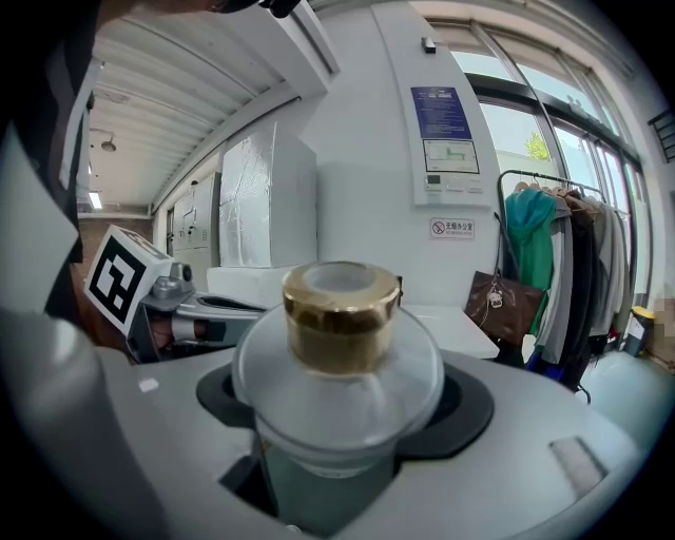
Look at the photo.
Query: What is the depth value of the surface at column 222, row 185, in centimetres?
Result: 70.5 centimetres from the camera.
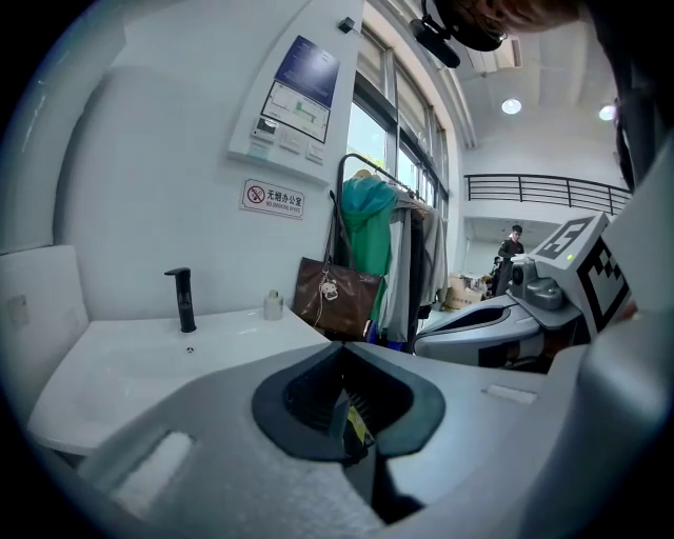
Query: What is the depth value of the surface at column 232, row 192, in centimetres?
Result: 43.9 centimetres from the camera.
